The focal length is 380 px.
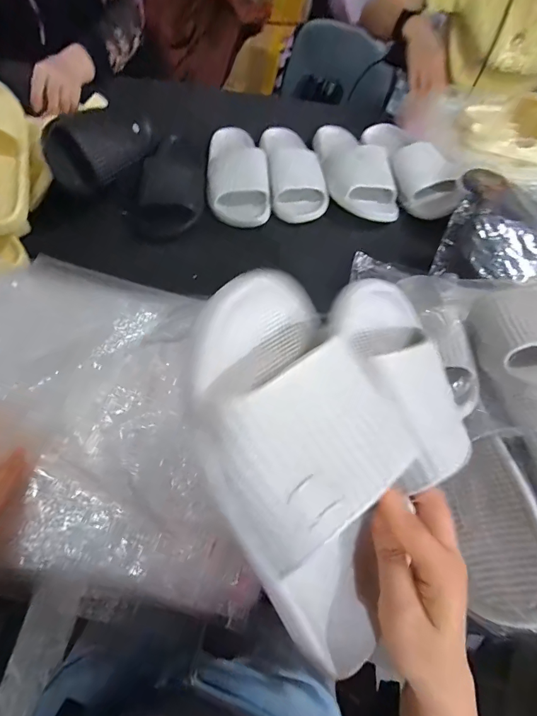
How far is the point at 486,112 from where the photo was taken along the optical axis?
77.3 centimetres

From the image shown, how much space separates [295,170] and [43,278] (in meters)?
0.463

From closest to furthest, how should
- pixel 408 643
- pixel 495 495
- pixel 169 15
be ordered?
pixel 408 643
pixel 495 495
pixel 169 15

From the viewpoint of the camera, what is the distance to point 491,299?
1.333 ft

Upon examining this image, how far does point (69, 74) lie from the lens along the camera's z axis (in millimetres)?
683

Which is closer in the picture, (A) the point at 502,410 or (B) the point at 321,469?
(B) the point at 321,469

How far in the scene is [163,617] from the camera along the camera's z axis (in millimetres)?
473

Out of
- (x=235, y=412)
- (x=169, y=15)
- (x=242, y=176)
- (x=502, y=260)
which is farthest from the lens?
(x=169, y=15)

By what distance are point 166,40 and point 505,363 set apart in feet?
4.833

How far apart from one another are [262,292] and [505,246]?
505mm

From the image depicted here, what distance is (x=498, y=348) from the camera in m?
0.390

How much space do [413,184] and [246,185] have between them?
0.992 feet

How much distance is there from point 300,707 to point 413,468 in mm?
397

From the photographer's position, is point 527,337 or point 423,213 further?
point 423,213

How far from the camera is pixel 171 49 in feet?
4.145

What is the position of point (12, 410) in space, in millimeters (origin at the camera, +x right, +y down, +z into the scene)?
(-279, 57, 416)

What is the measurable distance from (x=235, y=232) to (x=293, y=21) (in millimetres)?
1882

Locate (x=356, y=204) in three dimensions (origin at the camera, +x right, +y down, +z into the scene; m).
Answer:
(0.157, -0.273, 0.678)

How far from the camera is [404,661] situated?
23.3 cm

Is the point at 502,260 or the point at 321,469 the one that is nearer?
the point at 321,469

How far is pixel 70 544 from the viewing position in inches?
14.15

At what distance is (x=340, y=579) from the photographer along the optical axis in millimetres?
262

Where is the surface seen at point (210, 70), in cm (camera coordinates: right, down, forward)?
(-19.6, -97.6, 129.5)
